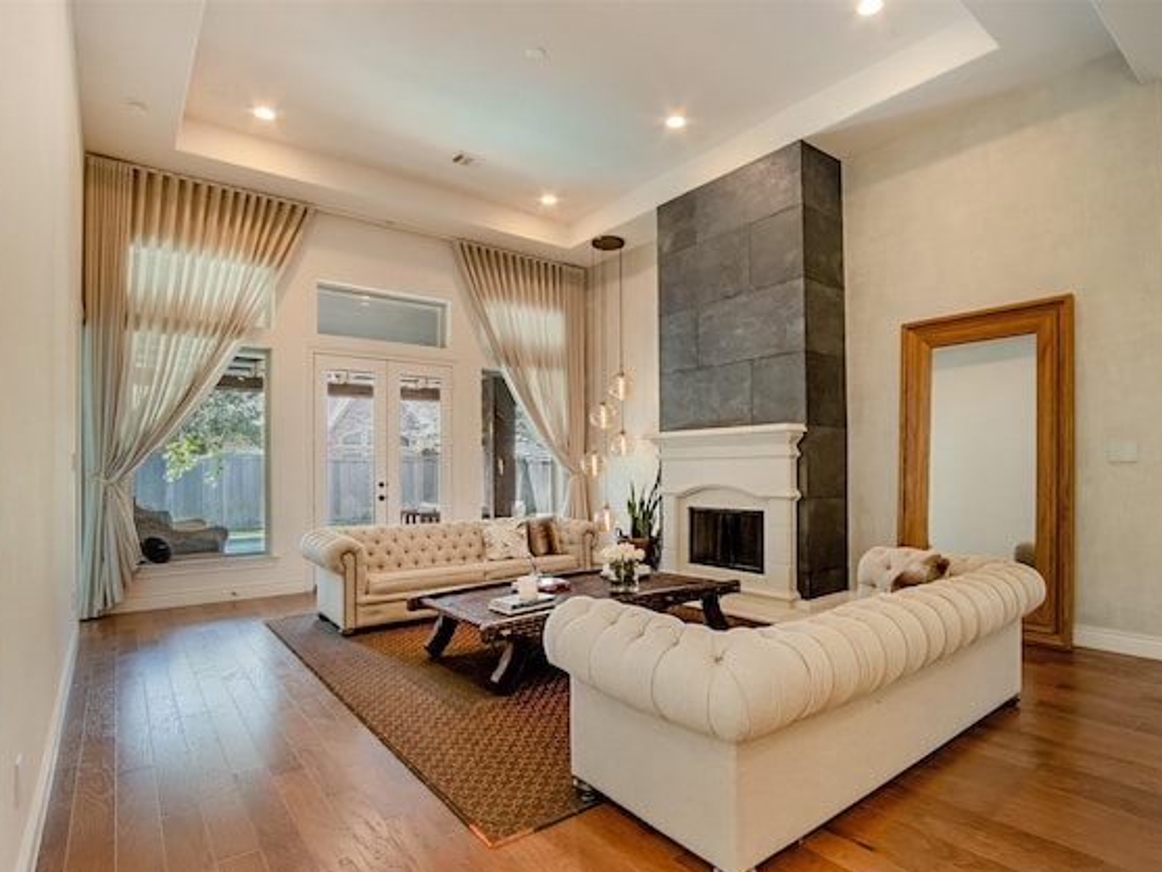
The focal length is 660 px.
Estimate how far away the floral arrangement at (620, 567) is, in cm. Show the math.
Opposite edges: (622, 541), (622, 593)
Real size ≈ 34.9 cm
Apparent size = 593 − 541 = 52 px
Distance = focal length × real size ÷ apparent size = 660 × 34.9 ÷ 52 = 443.0 cm
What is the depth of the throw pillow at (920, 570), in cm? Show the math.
Opposite edges: (889, 584), (950, 562)
Real size ≈ 35.4 cm
Apparent size = √((950 − 889)² + (584 − 562)²) = 65 px
Distance = focal length × real size ÷ apparent size = 660 × 35.4 ÷ 65 = 359.4 cm
